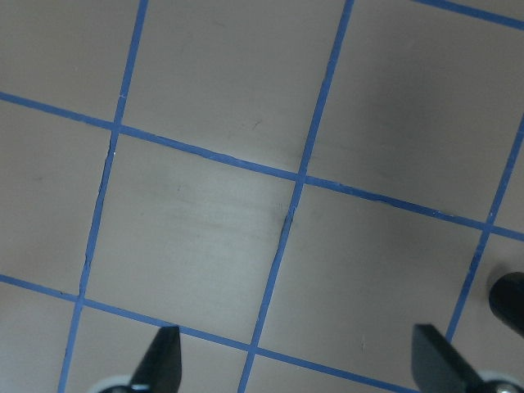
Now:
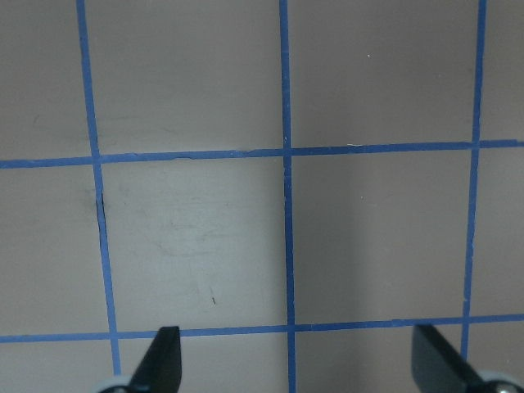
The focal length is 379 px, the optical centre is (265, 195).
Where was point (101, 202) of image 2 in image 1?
[291, 220]
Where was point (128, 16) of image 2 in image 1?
[383, 55]
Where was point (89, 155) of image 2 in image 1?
[296, 172]
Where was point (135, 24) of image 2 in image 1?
[387, 64]
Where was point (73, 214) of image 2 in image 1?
[258, 223]
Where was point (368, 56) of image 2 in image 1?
out of view
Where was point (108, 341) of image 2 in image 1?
[246, 352]
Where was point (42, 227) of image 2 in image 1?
[224, 225]
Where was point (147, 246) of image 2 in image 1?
[318, 274]
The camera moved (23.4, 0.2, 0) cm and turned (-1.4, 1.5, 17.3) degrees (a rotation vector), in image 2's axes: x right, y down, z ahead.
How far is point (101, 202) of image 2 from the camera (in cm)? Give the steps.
In image 1: (291, 220)
Lens distortion: small
With the camera's turn undone = (291, 220) rotated by (1.4, -1.5, -17.3) degrees = (286, 203)
Disparity in x = 286 − 101 = 185 px
Pixels from centre = 286 − 265 = 21 px
Depth = (focal length × move right − pixels from centre × move ahead) ÷ disparity = (379 × 23.4 − 21 × 0) ÷ 185 = (8868.6 − 0) ÷ 185 = 8868.6 ÷ 185 = 47.9 cm
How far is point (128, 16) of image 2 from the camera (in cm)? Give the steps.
In image 1: (383, 55)
Lens distortion: small
With the camera's turn undone = (383, 55) rotated by (1.4, -1.5, -17.3) degrees = (325, 18)
Disparity in x = 325 − 128 = 197 px
Pixels from centre = 325 − 265 = 60 px
Depth = (focal length × move right − pixels from centre × move ahead) ÷ disparity = (379 × 23.4 − 60 × 0) ÷ 197 = (8868.6 − 0) ÷ 197 = 8868.6 ÷ 197 = 45.0 cm
